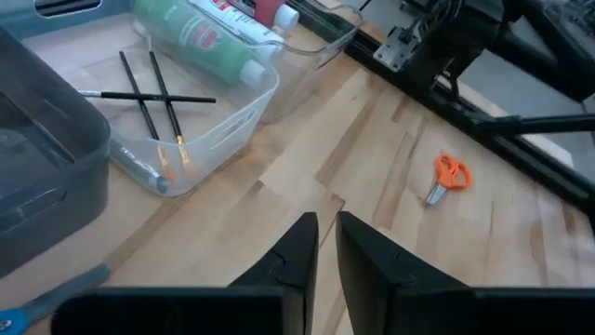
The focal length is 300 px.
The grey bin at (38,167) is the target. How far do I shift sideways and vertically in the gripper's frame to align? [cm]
It's 21.7 centimeters to the left and 2.3 centimeters down.
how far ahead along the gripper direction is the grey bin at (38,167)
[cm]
12.5 centimeters ahead.
